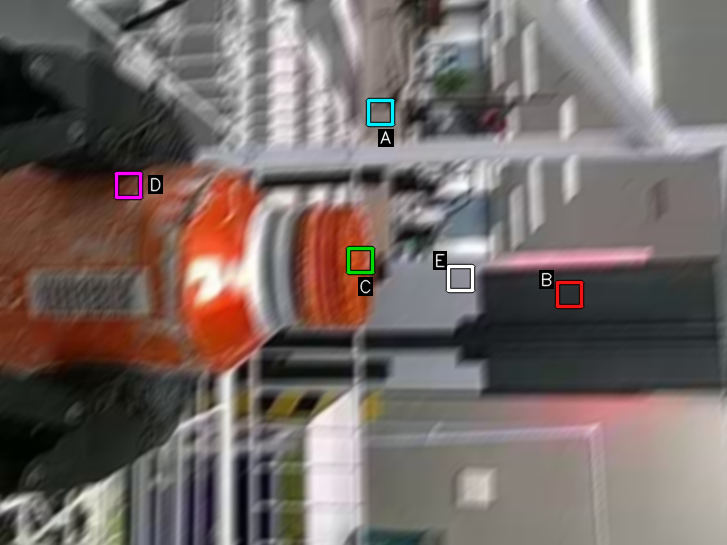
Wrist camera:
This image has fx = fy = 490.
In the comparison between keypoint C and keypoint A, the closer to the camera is keypoint C.
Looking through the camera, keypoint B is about 123.2 cm away.
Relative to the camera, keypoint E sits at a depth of 196.7 cm.
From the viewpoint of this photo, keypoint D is 13.8 cm away.
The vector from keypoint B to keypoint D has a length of 124.3 cm.
